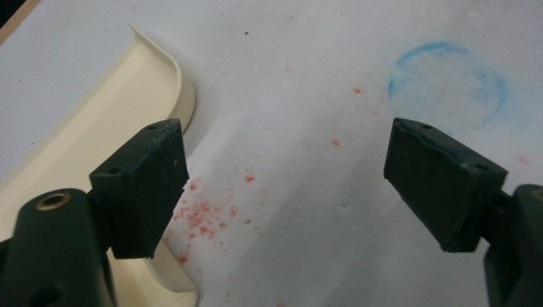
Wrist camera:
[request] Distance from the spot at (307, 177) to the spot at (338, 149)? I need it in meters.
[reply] 0.020
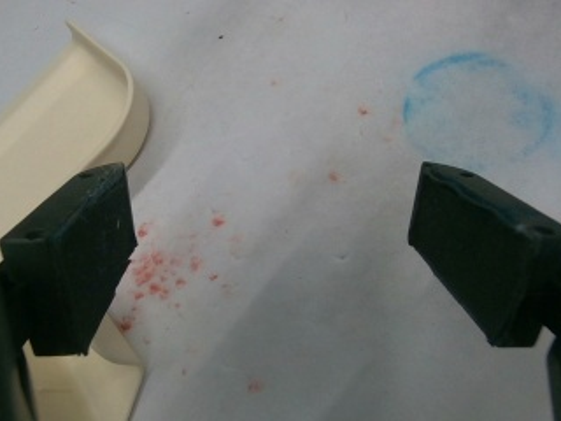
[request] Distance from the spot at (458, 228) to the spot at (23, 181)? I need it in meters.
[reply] 0.190
